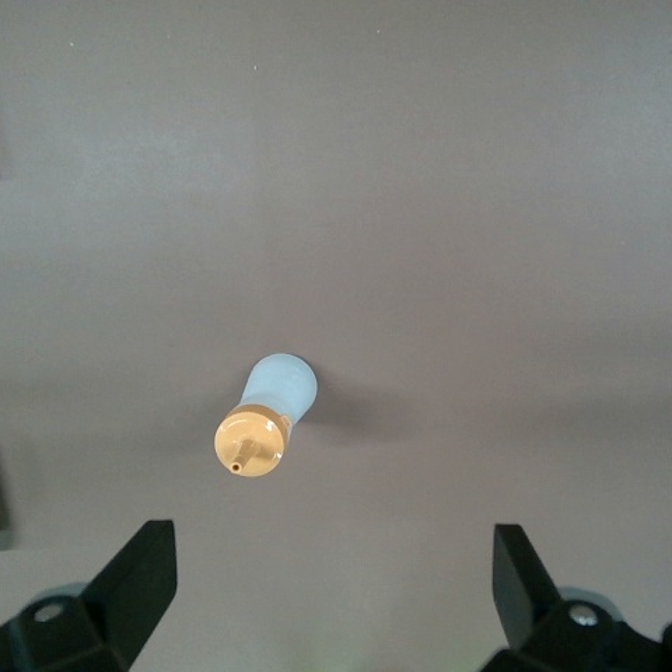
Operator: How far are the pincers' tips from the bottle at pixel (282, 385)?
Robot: ~32.9cm
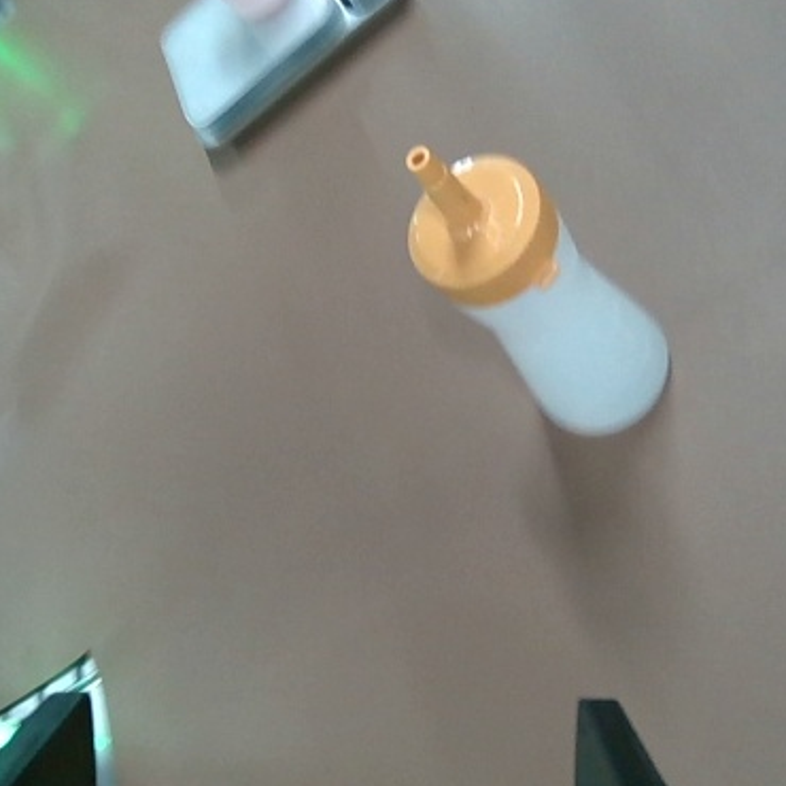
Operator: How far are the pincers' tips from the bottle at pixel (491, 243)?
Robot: ~17.5cm
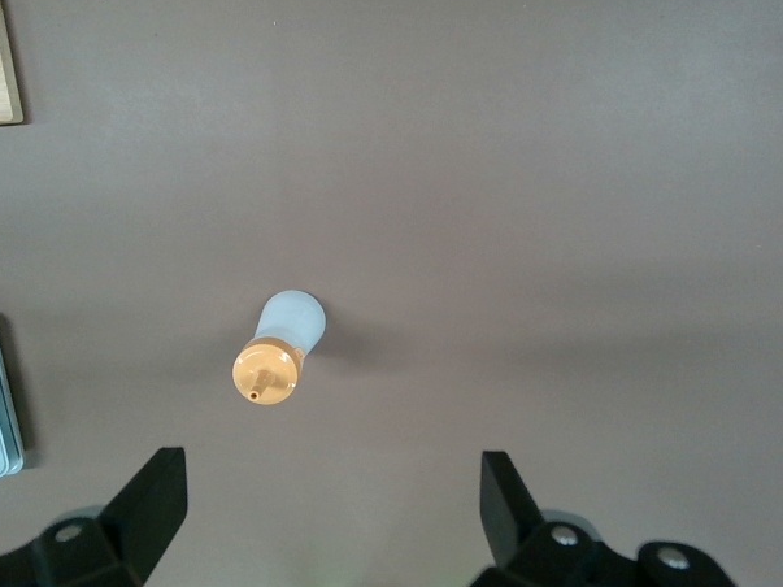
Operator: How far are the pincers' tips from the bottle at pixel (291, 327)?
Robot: ~30.4cm
